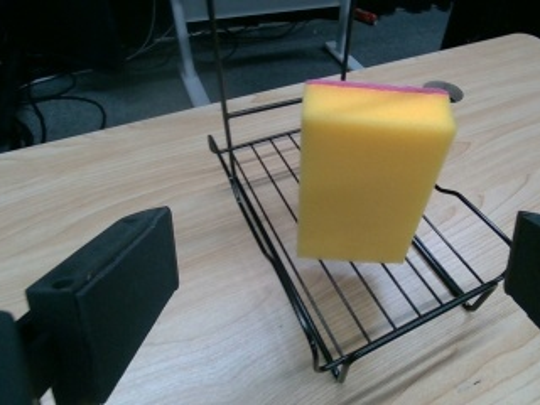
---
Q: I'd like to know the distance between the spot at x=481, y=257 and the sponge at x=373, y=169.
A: 16.3cm.
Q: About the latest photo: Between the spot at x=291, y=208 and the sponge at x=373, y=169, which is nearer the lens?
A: The sponge at x=373, y=169.
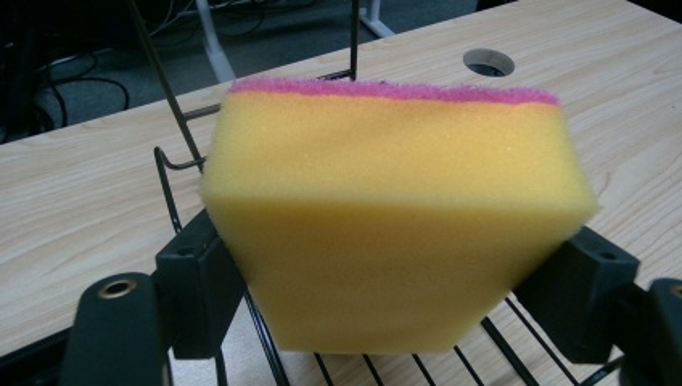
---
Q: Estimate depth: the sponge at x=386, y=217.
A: 5.3cm.
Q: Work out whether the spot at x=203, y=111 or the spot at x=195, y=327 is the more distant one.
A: The spot at x=203, y=111.
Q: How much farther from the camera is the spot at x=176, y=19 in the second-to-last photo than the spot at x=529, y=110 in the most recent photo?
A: 137.1cm.
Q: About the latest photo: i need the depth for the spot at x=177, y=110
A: 18.1cm.
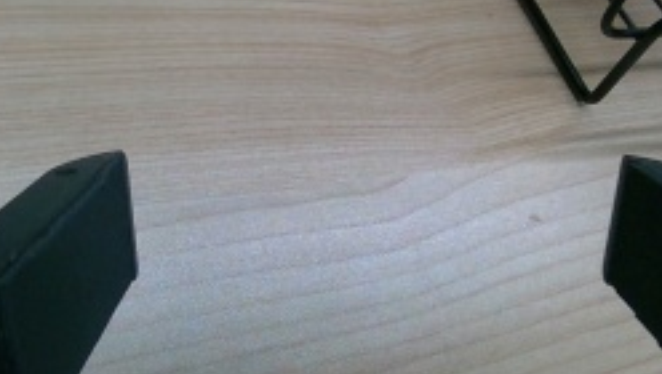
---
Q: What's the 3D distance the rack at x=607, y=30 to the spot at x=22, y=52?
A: 17.7cm.
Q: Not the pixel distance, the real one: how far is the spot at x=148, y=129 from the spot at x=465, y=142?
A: 10.0cm.
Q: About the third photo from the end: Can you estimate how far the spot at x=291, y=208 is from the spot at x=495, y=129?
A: 25.2cm.
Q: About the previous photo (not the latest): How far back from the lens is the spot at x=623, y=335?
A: 6.4cm.
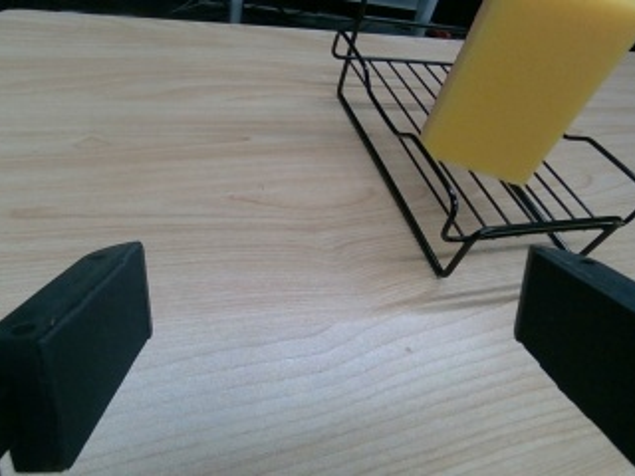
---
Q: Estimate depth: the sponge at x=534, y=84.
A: 23.1cm.
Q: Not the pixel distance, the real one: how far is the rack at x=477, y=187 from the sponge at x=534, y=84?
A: 10.6cm.
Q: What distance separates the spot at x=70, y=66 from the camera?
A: 31.0cm.
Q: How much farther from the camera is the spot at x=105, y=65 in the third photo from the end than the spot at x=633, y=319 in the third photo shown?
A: 125.5cm.
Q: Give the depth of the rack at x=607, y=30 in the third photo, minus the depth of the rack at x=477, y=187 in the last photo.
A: -15.3cm.
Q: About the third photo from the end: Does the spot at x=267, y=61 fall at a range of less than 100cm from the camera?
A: No.
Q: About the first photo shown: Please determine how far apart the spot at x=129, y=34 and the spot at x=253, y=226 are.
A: 175.0cm.
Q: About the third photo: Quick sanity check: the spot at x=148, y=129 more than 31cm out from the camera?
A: No.
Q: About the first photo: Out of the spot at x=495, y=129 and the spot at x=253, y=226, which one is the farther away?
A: The spot at x=495, y=129.
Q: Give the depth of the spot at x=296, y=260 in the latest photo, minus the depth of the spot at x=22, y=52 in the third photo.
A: 7.4cm.
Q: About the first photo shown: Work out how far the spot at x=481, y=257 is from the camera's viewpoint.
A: 27.2cm.
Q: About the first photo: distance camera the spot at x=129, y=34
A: 173.1cm.
